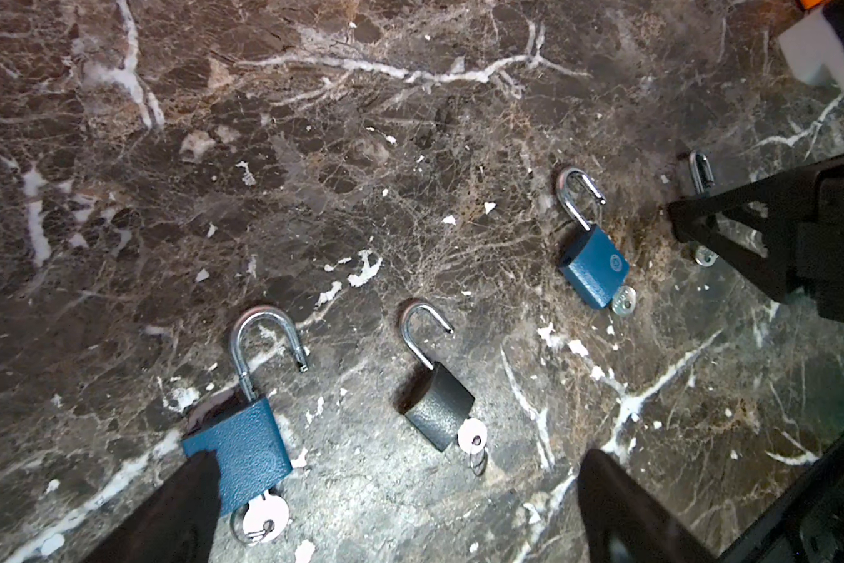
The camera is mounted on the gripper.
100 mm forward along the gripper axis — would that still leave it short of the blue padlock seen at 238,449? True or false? false
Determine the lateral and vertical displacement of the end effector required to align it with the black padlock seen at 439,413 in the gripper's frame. right: 25 mm, then down: 84 mm
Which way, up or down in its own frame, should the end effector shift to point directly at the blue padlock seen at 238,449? down
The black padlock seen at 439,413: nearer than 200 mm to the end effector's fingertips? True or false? true
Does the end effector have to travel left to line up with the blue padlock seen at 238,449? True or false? true
